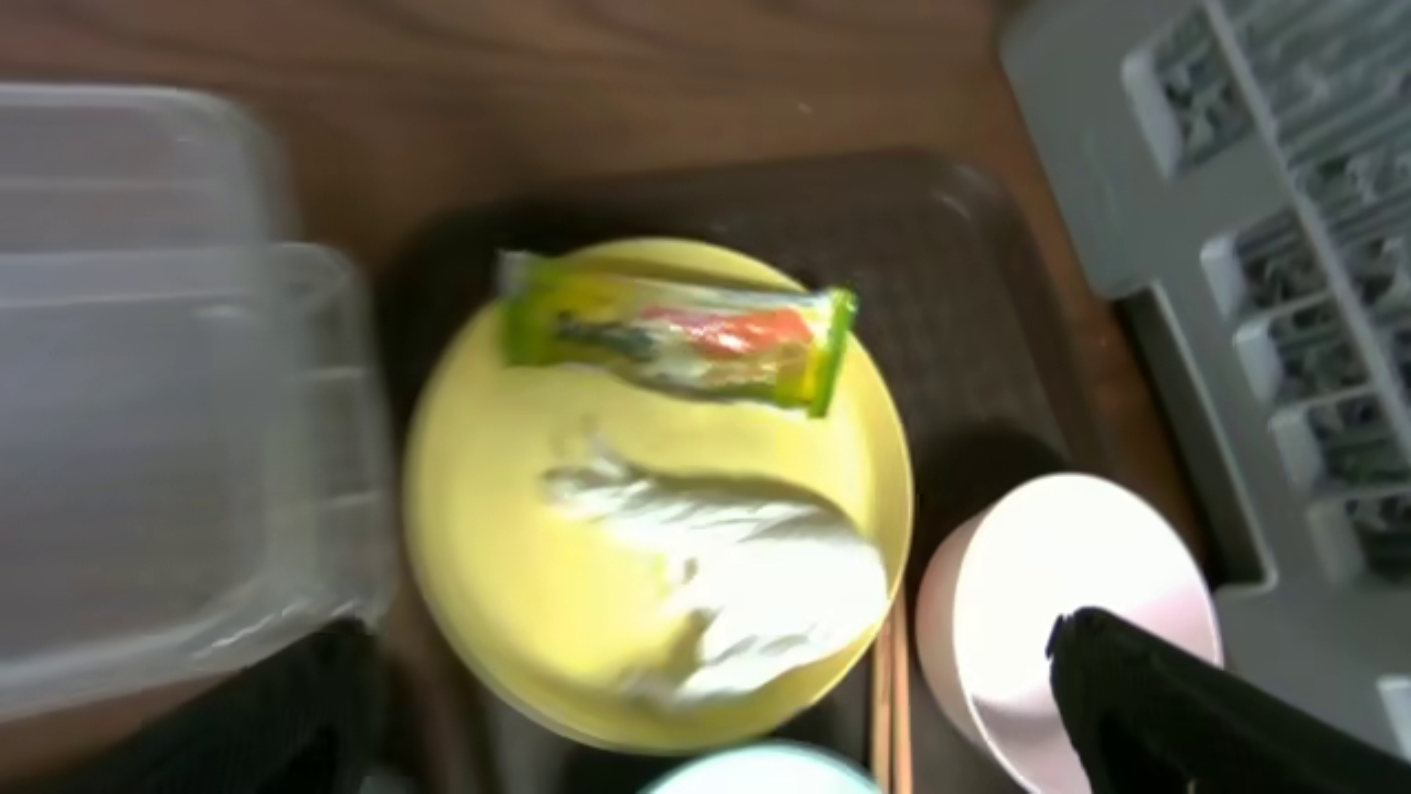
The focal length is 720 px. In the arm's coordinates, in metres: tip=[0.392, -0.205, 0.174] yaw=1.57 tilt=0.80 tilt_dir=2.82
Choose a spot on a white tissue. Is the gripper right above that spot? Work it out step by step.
White tissue: pixel (777, 572)
Going straight down, the gripper lands at: (557, 627)
Gap right in the image ≈ 0.073 m
Gap up in the image ≈ 0.020 m
Image right, in the arm's axes = (cos(yaw), sin(yaw)) = (cos(1.57), sin(1.57)) = (0.001, 1.000)
Image up, in the arm's axes = (-sin(yaw), cos(yaw)) = (-1.000, 0.001)
Move = gap right × image right + gap up × image up = 0.073 × (0.001, 1.000) + 0.020 × (-1.000, 0.001) = (-0.020, 0.073) m
Target = tip + move = (0.392, -0.205) + (-0.020, 0.073) = (0.372, -0.132) m
Distance to move = √((-0.020)² + 0.073²) = 0.076 m
Lined up (within 0.02 m)? 0.076 ≥ 0.02, so no
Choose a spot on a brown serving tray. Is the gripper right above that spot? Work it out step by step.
Brown serving tray: pixel (894, 223)
Going straight down, the gripper lands at: (557, 627)
Gap right in the image ≈ 0.145 m
Gap up in the image ≈ 0.185 m
Image right, in the arm's axes = (cos(yaw), sin(yaw)) = (cos(1.57), sin(1.57)) = (0.001, 1.000)
Image up, in the arm's axes = (-sin(yaw), cos(yaw)) = (-1.000, 0.001)
Move = gap right × image right + gap up × image up = 0.145 × (0.001, 1.000) + 0.185 × (-1.000, 0.001) = (-0.185, 0.145) m
Target = tip + move = (0.392, -0.205) + (-0.185, 0.145) = (0.207, -0.060) m
Distance to move = √((-0.185)² + 0.145²) = 0.235 m
Lined up (within 0.02 m)? 0.235 ≥ 0.02, so no
